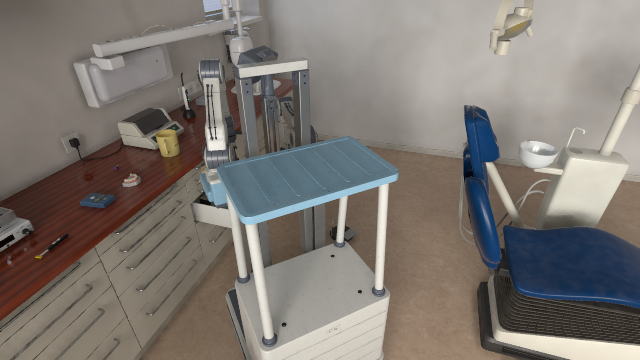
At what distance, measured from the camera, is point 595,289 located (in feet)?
4.676

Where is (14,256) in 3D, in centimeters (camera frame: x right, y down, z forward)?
(-103.4, 25.9, 118.0)

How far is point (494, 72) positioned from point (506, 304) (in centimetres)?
215.7

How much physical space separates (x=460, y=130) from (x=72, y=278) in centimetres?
322.4

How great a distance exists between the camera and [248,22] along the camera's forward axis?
119.90 inches

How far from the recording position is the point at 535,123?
315.9 cm

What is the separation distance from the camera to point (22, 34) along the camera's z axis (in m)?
1.436

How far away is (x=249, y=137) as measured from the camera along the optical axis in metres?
1.183

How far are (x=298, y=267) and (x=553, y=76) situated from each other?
9.248ft

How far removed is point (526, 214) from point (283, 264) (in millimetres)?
2193

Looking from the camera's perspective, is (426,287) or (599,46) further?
(599,46)

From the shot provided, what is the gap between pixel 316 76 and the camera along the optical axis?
3.573 m

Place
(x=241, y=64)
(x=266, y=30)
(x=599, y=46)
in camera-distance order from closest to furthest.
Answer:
(x=241, y=64) → (x=599, y=46) → (x=266, y=30)

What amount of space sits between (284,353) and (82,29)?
5.678 ft

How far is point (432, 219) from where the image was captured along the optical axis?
106.11 inches

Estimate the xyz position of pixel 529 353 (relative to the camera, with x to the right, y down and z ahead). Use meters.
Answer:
(1.024, 0.848, 1.705)

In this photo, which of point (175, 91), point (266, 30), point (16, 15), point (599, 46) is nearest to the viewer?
point (16, 15)

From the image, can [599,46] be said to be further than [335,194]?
Yes

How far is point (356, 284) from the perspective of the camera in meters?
1.364

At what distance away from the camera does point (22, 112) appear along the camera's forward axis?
4.862 ft

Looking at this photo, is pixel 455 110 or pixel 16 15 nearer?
pixel 16 15

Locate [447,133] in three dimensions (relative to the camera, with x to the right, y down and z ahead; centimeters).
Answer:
(126.3, -46.1, 345.3)

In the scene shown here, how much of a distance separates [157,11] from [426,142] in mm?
2614
